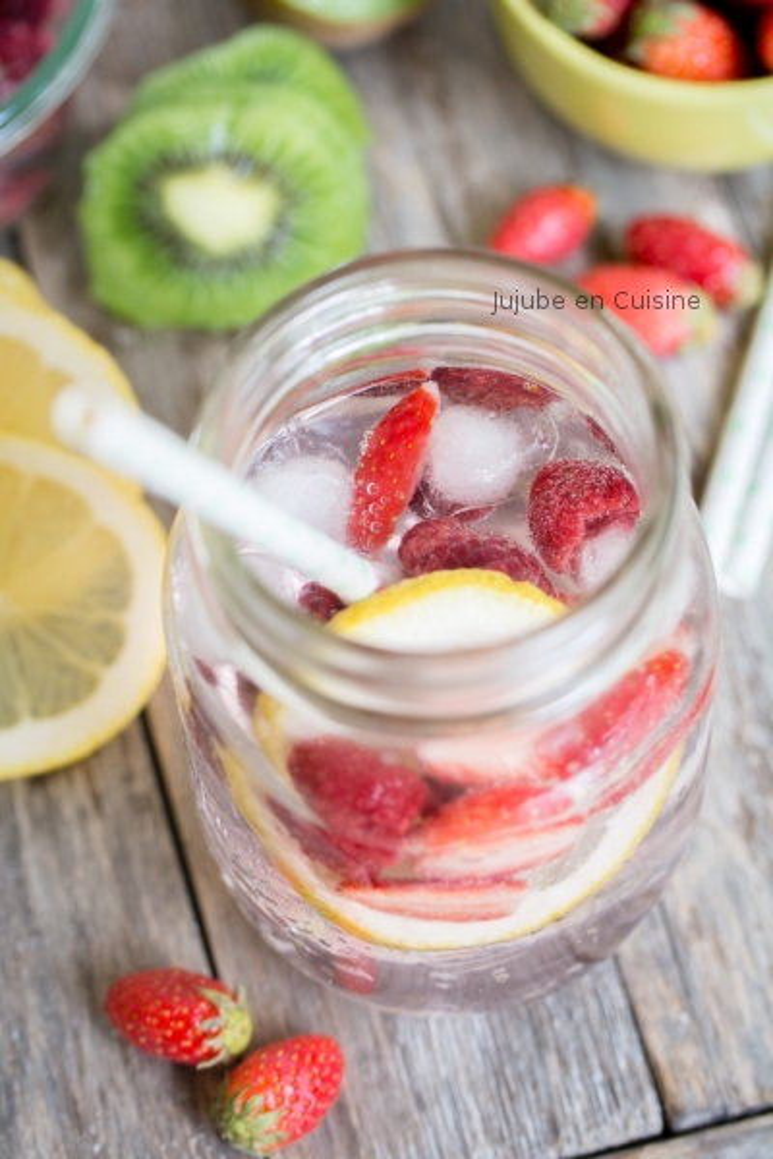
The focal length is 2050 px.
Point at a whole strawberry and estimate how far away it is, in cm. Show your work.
Location: (180, 1017)
Endpoints: (105, 997), (250, 1034)
Size in pixels = sqrt((250 - 105)**2 + (1034 - 997)**2) = 150 px
True size ~ 2.4 cm
Distance = focal length * true size / size in pixels = 2050 * 2.4 / 150 = 32.8 cm
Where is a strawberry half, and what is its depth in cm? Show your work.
Location: (391, 468)
Endpoints: (358, 549), (428, 383)
Size in pixels = sqrt((428 - 358)**2 + (549 - 383)**2) = 180 px
True size ~ 2.6 cm
Distance = focal length * true size / size in pixels = 2050 * 2.6 / 180 = 29.6 cm
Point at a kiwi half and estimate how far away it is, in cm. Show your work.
Location: (219, 209)
Endpoints: (87, 255), (362, 159)
Size in pixels = sqrt((362 - 87)**2 + (255 - 159)**2) = 291 px
True size ~ 5.9 cm
Distance = focal length * true size / size in pixels = 2050 * 5.9 / 291 = 41.6 cm
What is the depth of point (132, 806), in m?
0.362
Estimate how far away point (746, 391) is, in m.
0.392
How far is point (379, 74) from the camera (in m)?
0.441
